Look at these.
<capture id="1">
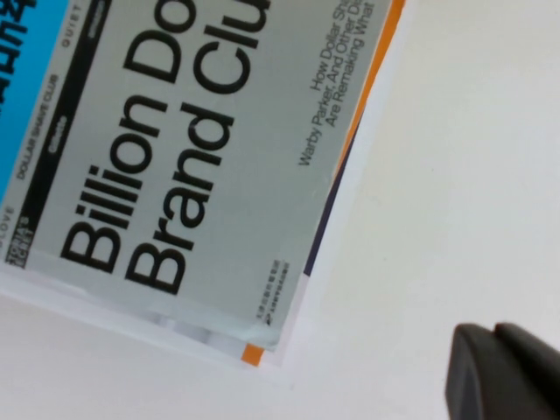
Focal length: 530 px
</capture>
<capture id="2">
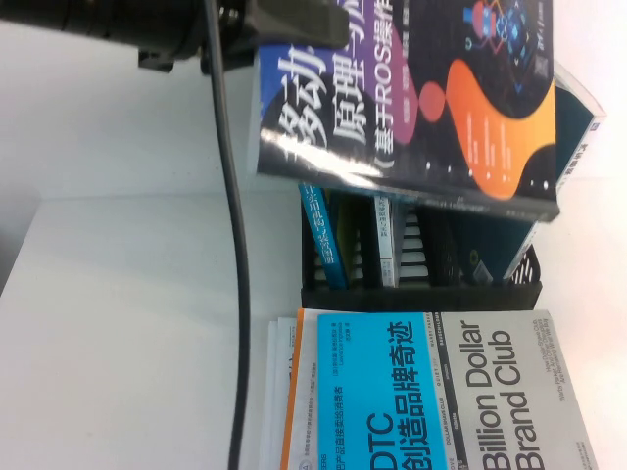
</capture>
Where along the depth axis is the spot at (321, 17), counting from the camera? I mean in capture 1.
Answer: 21.1 cm
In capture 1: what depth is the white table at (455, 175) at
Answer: 28.8 cm
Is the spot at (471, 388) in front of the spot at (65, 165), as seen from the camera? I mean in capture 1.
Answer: yep
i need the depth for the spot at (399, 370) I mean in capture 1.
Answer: 28.6 cm
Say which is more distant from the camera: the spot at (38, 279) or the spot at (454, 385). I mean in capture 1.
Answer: the spot at (38, 279)
